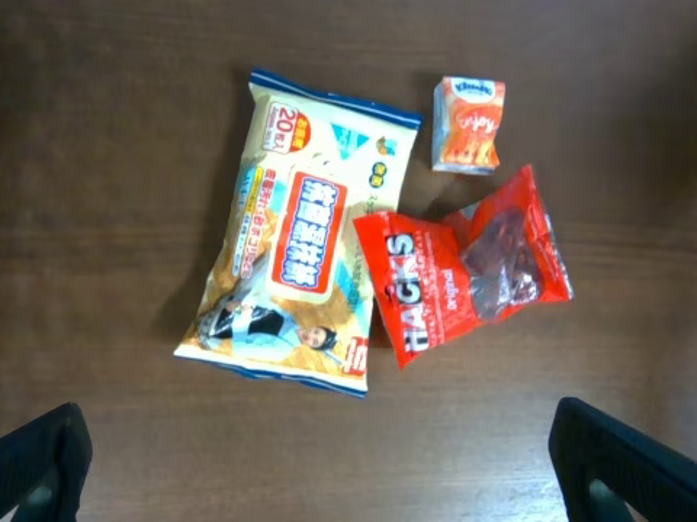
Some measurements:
What's the distance from my viewpoint to the spot at 247,215 in centimetres?
Approx. 32.8 cm.

The spot at 687,174 is it farther from camera than the spot at 195,21?
Yes.

Work out how far the spot at 35,183 is from the spot at 247,215. Use centimetres.
Approx. 16.6 cm.

